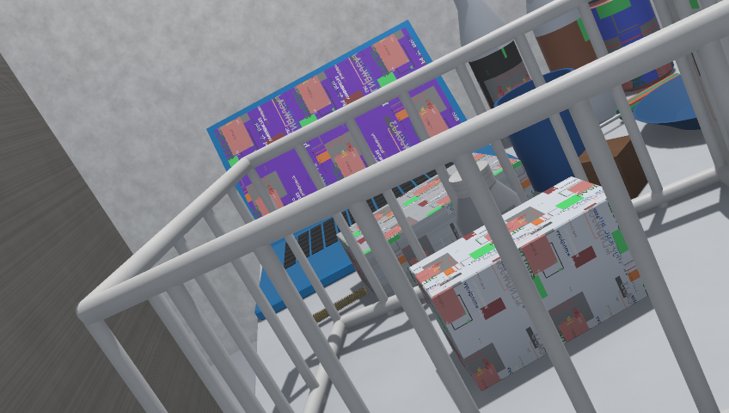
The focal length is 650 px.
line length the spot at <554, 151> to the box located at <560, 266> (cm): 24.0
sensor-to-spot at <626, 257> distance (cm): 38.5
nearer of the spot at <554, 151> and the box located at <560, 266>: box located at <560, 266>
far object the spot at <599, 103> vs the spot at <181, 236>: spot at <599, 103>
